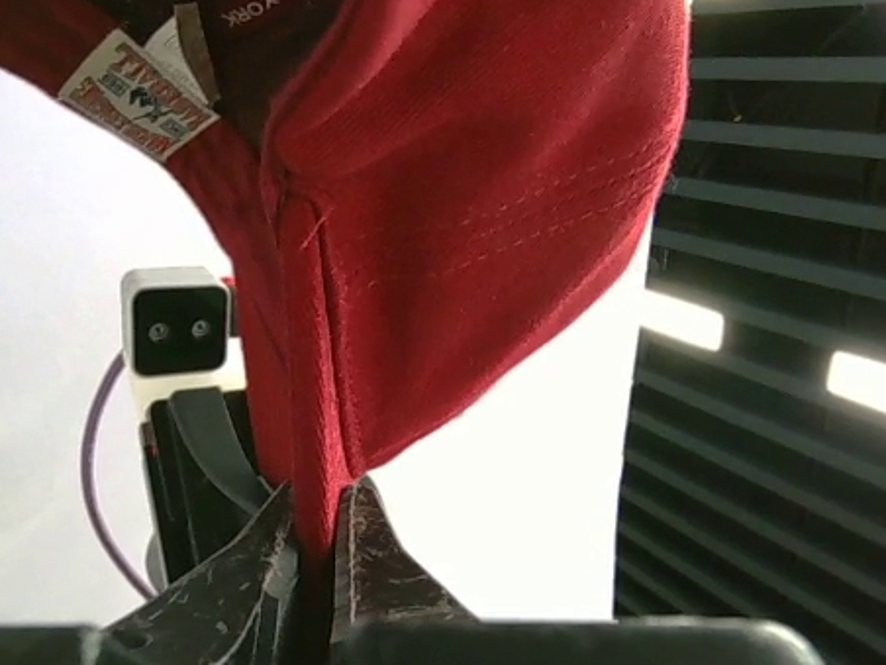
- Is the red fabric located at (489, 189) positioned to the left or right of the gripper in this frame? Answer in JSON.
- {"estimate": "right"}
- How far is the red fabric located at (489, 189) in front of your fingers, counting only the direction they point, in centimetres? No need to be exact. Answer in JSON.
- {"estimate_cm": 4}
